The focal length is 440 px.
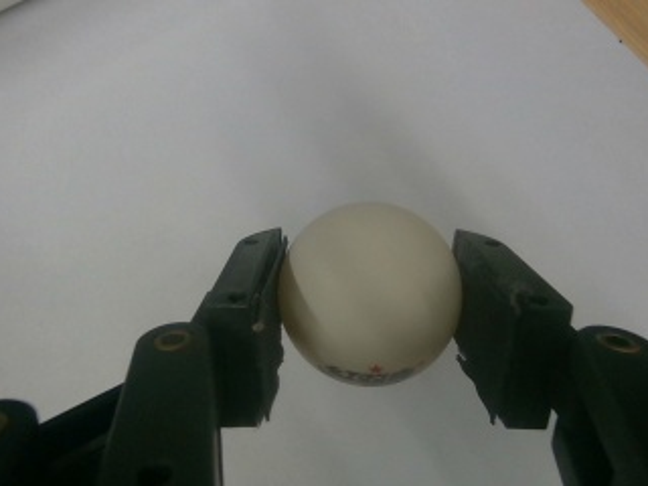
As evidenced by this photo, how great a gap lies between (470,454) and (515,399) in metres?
0.165

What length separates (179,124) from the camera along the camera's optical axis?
24.4 cm

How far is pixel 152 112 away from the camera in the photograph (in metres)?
0.245

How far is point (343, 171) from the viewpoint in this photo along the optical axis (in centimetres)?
24.4

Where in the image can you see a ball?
(371,294)

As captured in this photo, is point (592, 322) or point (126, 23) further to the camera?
point (126, 23)

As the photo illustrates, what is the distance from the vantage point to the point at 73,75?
247mm

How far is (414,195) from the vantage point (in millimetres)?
244

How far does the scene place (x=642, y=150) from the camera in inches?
10.23

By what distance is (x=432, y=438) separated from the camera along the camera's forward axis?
0.215 metres

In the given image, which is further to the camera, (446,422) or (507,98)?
(507,98)

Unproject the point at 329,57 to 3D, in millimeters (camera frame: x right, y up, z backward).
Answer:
(3, 110, -260)

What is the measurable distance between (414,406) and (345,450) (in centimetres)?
4.0

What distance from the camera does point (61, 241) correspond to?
22.6 centimetres

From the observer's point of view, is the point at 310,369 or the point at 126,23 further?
the point at 126,23

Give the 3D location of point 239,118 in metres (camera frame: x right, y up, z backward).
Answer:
(-0.047, 0.070, -0.248)

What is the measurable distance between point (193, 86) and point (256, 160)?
59 millimetres

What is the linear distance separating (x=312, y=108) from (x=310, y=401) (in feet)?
0.523
